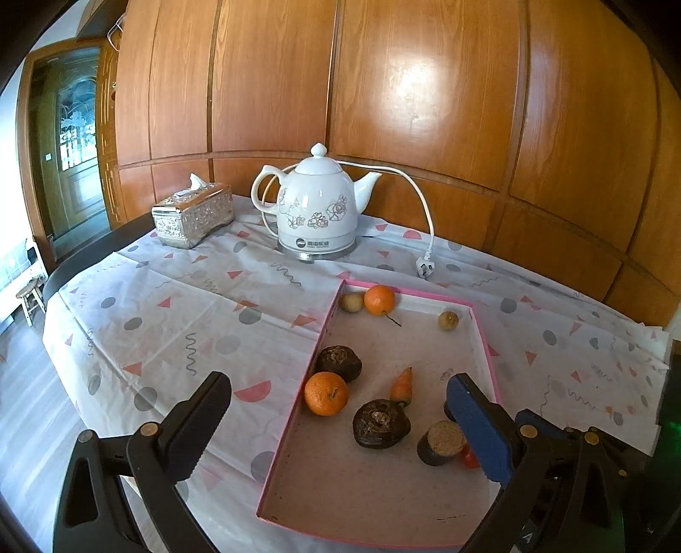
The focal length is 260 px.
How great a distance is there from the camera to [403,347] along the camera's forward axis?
0.955 ft

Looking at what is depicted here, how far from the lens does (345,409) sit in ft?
0.733

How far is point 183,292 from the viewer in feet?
1.151

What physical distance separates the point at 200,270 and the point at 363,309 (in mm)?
283

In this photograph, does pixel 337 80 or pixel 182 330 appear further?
pixel 337 80

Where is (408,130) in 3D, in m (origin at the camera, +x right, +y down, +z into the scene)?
(0.139, -0.325, 0.422)

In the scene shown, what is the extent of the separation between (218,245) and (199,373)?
0.315m

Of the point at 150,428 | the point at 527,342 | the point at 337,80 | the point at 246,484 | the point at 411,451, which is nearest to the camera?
the point at 150,428

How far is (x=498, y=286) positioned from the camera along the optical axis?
1.379 feet

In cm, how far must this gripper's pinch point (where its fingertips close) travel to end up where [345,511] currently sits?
12.8

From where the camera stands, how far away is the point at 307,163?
39.5cm

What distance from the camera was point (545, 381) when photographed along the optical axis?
25.6 centimetres

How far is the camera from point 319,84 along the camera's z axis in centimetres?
42.2

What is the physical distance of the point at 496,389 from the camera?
21.2cm

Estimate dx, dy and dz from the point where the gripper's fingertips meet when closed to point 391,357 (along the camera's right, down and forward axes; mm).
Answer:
(60, 33, 147)

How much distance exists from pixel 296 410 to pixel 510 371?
0.264m

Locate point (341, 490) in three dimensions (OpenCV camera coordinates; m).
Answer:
(0.003, 0.150, 0.161)

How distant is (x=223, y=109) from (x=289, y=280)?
55.0 cm

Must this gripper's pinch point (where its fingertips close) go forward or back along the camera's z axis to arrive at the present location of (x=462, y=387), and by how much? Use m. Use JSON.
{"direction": "back", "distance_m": 0.036}

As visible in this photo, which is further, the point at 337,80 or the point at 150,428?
the point at 337,80

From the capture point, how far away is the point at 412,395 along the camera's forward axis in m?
0.224

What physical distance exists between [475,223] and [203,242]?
22.35 inches

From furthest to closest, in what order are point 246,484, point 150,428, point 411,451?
point 411,451, point 246,484, point 150,428

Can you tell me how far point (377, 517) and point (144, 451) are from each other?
175mm

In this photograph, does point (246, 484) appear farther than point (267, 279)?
No

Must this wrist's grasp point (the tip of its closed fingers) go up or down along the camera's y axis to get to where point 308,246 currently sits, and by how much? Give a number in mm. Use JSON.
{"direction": "up", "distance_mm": 120}

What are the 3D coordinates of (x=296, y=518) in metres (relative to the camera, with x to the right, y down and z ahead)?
(-0.030, 0.163, 0.139)
